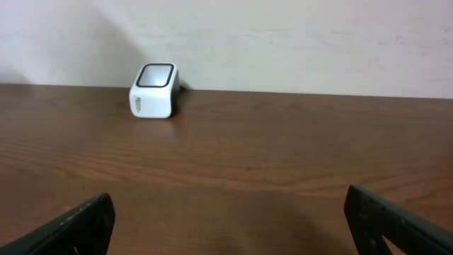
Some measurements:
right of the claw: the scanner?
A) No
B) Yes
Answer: A) No
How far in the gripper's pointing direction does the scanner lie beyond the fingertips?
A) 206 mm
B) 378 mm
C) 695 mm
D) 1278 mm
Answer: B) 378 mm
